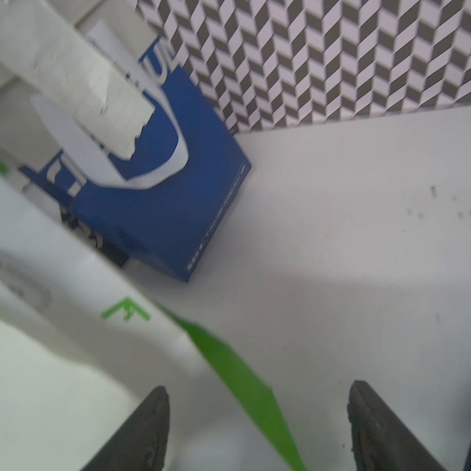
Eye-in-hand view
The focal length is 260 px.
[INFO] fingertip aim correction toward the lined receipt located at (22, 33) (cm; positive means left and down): +19, -14
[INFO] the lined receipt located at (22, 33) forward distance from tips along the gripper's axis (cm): 21
